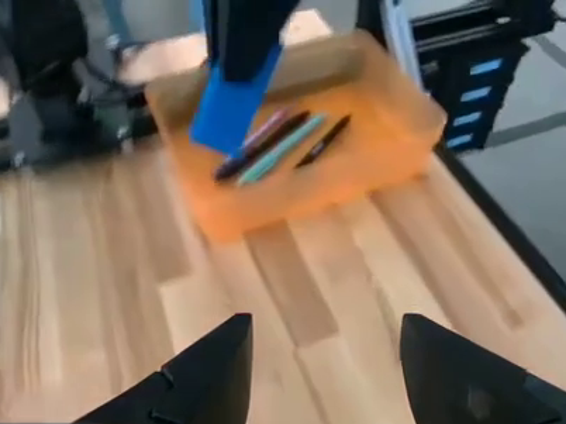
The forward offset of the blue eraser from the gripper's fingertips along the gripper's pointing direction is 0.164 m.
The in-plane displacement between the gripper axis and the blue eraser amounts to 0.044 m to the left and 0.052 m up.
